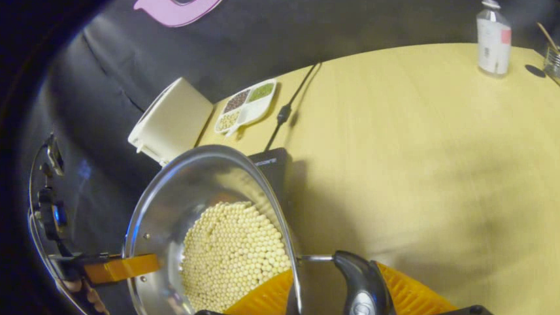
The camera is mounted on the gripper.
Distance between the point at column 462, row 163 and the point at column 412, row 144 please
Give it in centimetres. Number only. 7.4
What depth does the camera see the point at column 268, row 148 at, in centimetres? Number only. 35.1
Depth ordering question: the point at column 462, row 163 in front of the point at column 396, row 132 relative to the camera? Yep
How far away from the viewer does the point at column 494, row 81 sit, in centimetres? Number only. 20.2
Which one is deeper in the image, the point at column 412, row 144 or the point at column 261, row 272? point at column 412, row 144
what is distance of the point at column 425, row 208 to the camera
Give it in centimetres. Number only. 17.9
